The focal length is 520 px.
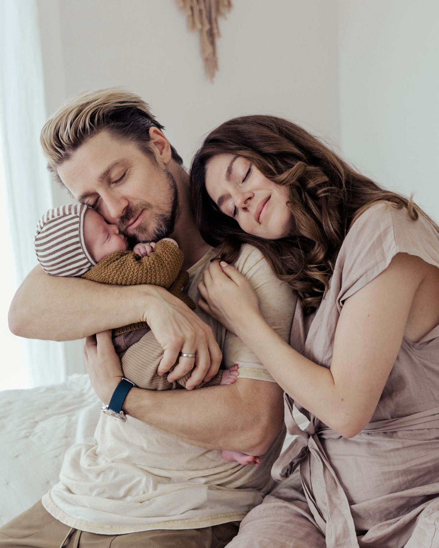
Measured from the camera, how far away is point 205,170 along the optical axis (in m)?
1.42

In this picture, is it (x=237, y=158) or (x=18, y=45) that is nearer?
(x=237, y=158)

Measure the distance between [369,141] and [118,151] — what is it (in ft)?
8.19

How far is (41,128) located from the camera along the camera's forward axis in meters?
2.72

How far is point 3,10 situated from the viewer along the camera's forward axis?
8.64ft

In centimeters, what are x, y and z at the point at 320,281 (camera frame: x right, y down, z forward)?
(23, 2, 120)

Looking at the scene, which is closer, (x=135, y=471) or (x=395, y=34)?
(x=135, y=471)

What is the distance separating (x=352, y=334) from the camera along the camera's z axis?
100 centimetres

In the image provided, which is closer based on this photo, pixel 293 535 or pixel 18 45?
pixel 293 535

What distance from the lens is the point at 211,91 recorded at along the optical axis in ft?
11.1

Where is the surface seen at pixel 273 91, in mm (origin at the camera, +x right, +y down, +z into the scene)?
(378, -1280, 3619)

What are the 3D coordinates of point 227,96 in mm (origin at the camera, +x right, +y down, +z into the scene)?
(56, -1184, 3445)

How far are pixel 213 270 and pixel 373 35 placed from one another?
8.87 ft

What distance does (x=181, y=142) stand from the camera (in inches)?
129

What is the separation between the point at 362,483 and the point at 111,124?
3.58ft

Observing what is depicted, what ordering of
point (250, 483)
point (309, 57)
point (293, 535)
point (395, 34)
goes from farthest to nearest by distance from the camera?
point (309, 57)
point (395, 34)
point (250, 483)
point (293, 535)

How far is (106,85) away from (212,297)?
209cm

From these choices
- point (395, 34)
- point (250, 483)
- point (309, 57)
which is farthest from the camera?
point (309, 57)

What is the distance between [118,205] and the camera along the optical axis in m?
1.38

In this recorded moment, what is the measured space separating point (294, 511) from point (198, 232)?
81 centimetres

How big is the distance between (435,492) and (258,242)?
699 mm

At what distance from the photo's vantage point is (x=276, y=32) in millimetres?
3594

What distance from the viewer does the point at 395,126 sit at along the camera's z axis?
3.22 metres
